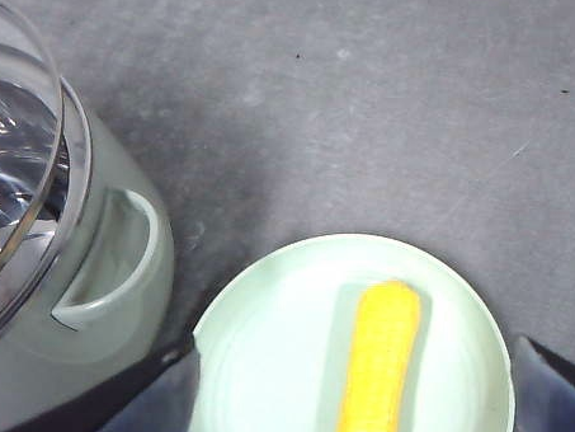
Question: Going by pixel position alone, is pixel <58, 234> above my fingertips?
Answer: yes

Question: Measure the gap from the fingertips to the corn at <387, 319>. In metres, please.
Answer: 0.207

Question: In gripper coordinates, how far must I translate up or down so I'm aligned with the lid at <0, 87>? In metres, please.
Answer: up 0.032

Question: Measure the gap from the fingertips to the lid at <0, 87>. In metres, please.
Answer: 0.329

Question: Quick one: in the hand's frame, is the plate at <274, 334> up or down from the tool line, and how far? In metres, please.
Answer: down 0.123

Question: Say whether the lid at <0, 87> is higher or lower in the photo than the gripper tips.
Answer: higher

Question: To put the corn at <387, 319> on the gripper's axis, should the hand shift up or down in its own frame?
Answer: down

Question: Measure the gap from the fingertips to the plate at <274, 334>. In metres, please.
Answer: 0.251

